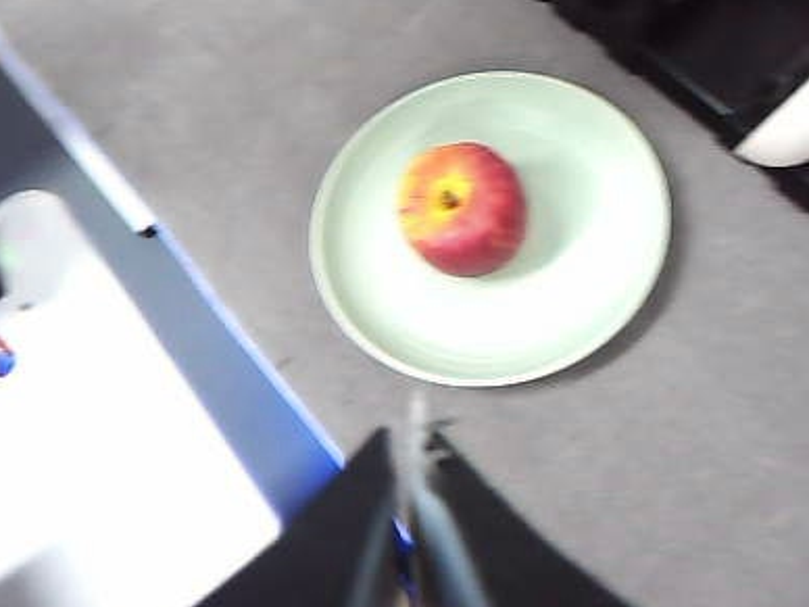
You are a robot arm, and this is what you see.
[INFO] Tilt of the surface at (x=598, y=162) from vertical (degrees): 64°
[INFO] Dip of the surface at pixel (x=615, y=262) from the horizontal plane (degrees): 19°
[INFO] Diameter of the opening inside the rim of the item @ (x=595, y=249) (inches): 7.4 in
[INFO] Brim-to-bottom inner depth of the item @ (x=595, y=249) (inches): 0.8 in
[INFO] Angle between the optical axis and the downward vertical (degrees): 25°
